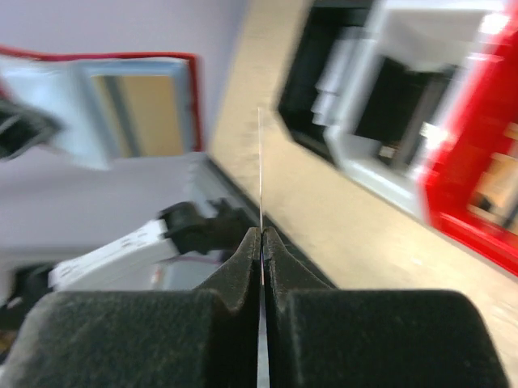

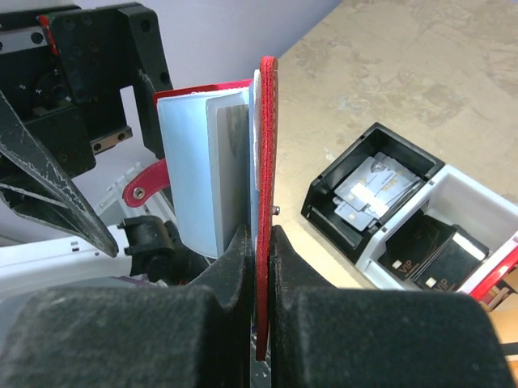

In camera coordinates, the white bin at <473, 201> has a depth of forty-one centimetres.
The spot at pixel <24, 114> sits eighteen centimetres from the camera.
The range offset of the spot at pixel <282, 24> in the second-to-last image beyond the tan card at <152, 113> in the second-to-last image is twenty-nine centimetres.
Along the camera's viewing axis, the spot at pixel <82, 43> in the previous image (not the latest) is sixty-one centimetres out.
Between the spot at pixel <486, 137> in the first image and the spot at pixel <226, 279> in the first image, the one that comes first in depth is the spot at pixel <226, 279> in the first image.
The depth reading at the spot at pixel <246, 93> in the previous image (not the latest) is sixty-three centimetres.
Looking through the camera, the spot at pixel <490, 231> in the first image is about twenty-five centimetres away.
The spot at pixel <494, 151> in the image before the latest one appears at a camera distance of twenty-seven centimetres.
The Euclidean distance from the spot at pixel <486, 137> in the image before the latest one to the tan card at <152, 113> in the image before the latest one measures twenty-seven centimetres.
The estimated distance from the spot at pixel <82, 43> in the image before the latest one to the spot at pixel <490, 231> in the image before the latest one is seventy-two centimetres.
